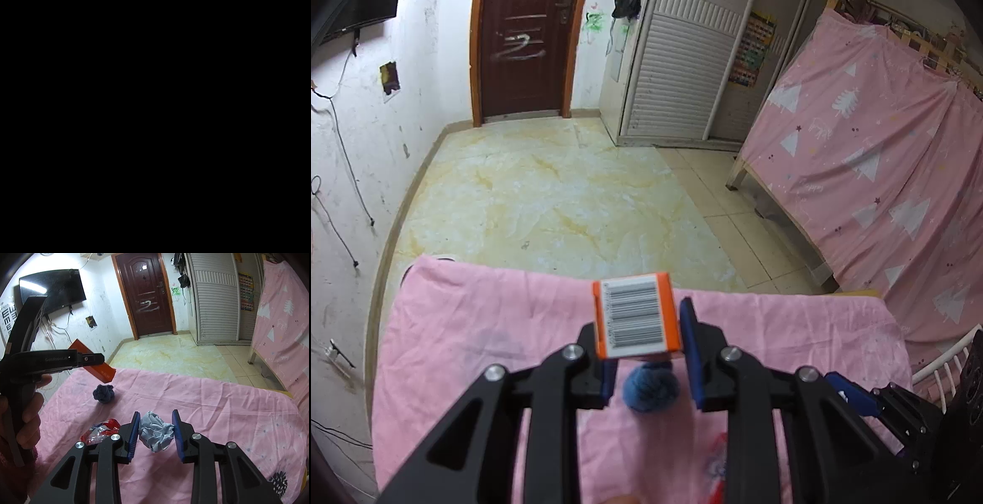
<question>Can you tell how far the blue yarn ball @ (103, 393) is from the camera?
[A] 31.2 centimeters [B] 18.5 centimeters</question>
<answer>B</answer>
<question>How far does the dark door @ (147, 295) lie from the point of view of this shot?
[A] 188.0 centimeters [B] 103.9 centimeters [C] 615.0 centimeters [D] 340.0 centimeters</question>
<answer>A</answer>
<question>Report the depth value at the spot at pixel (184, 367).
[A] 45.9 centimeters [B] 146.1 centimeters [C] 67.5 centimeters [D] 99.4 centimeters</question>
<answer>B</answer>
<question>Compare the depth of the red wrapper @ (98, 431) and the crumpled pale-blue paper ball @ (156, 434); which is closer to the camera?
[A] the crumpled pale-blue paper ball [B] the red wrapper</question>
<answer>A</answer>
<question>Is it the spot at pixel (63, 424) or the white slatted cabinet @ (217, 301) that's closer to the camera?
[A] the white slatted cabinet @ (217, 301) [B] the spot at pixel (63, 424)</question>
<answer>B</answer>
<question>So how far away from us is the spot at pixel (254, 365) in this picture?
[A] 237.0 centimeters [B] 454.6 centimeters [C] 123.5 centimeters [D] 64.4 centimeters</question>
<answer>C</answer>
